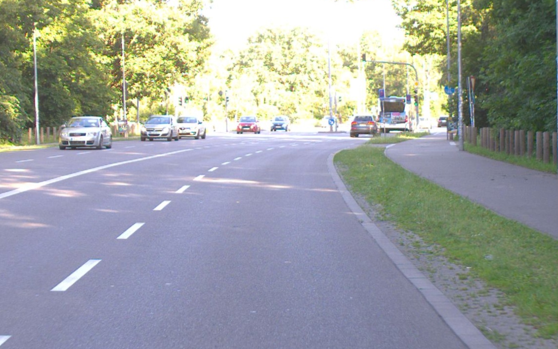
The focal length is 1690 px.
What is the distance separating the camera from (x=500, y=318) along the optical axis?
1313cm

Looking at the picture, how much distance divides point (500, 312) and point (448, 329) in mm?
1118

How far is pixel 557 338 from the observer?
1173cm

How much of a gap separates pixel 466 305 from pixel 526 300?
1.60 feet

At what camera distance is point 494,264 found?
17.0 meters

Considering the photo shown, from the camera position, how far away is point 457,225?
23.5 metres

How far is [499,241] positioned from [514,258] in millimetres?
2643

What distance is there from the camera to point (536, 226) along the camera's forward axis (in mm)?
23582

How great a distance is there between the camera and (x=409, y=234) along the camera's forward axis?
22403 mm

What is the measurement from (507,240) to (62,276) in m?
6.01

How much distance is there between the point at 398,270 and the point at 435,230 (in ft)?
17.5

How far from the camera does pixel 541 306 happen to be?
526 inches

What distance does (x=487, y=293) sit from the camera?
14944mm

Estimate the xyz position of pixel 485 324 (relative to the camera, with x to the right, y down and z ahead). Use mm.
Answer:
(1559, 1122, 12875)

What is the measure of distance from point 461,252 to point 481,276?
265cm

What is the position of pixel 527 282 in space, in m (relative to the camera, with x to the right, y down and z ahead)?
(2.22, 0.96, 15.19)

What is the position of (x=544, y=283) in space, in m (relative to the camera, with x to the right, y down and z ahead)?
(2.40, 0.97, 15.36)

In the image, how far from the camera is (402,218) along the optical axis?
1021 inches
